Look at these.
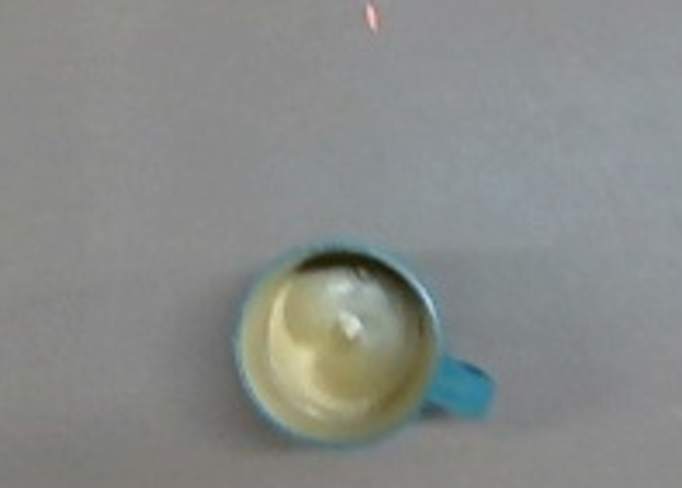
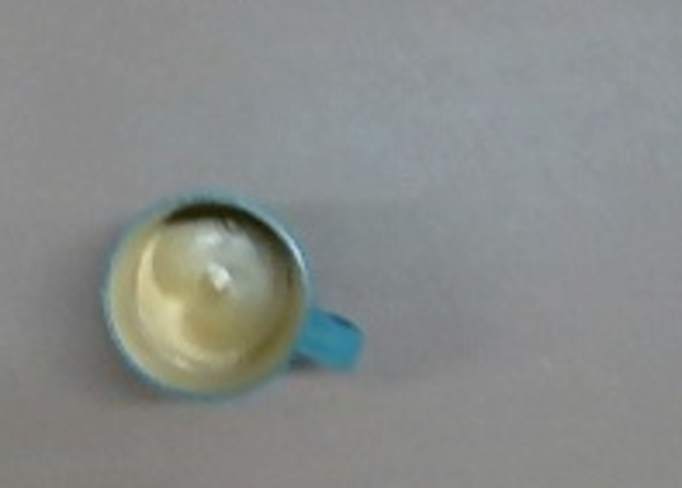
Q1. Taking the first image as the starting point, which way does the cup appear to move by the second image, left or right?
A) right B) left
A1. B

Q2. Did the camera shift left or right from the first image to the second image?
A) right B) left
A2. A

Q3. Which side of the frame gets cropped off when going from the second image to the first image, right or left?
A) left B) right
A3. B

